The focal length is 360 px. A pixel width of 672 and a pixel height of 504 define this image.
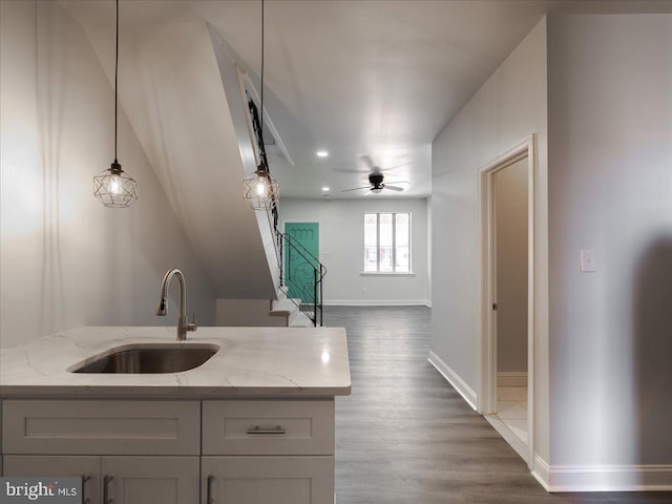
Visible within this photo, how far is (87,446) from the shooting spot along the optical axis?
122 centimetres

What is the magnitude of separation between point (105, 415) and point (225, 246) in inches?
111

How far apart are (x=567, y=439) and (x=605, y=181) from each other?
4.95 feet

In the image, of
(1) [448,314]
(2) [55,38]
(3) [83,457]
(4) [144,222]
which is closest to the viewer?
(3) [83,457]

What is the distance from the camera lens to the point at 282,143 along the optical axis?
4.66m

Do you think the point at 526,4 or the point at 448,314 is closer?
the point at 526,4

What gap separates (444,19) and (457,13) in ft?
0.26

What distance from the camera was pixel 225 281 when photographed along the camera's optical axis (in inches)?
181

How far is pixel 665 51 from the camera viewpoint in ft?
6.98

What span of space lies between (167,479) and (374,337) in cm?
497

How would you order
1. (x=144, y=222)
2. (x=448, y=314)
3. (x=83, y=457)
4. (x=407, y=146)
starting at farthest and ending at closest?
(x=407, y=146), (x=448, y=314), (x=144, y=222), (x=83, y=457)

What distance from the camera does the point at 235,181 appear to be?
317cm

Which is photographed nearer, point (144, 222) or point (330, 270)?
point (144, 222)

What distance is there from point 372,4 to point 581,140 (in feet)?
4.72

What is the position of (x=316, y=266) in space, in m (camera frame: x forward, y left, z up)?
(9.40, 0.50, -0.37)

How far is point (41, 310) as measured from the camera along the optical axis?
1.93m

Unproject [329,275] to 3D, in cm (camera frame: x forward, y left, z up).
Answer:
(959, 18, -62)

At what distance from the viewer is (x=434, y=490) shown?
6.80ft

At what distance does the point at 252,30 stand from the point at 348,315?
21.3 ft

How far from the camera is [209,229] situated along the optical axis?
3703 mm

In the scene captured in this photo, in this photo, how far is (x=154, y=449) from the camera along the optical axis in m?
1.22

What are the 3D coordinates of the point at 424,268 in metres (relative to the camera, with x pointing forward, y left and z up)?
(9.65, -2.36, -0.43)

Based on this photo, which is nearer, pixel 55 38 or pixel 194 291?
pixel 55 38
